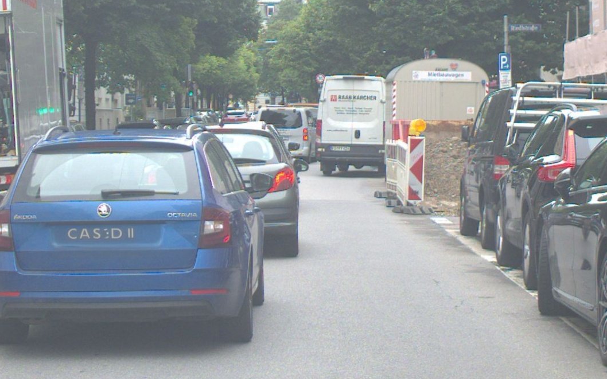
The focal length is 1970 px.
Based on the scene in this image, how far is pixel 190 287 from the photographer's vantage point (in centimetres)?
1198

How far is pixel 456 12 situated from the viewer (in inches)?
2196

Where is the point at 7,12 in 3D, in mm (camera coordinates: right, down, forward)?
(-3648, -2172, 24095)

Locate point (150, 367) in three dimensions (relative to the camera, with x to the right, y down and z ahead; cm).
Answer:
(-94, 108, 1206)

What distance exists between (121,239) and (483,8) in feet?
148

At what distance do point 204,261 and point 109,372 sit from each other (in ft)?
2.97

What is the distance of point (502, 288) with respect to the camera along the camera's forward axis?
17.7 metres

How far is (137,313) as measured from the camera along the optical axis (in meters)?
12.0

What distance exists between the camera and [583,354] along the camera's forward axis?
13.0m

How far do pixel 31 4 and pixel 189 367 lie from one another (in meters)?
12.9

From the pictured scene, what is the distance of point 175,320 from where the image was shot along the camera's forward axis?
12.1 meters

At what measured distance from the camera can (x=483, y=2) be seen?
5677 centimetres

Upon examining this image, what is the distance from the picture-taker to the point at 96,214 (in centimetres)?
1201

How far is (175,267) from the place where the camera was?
39.7 ft

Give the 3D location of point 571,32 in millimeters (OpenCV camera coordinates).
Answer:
(7880, -4582, 58021)
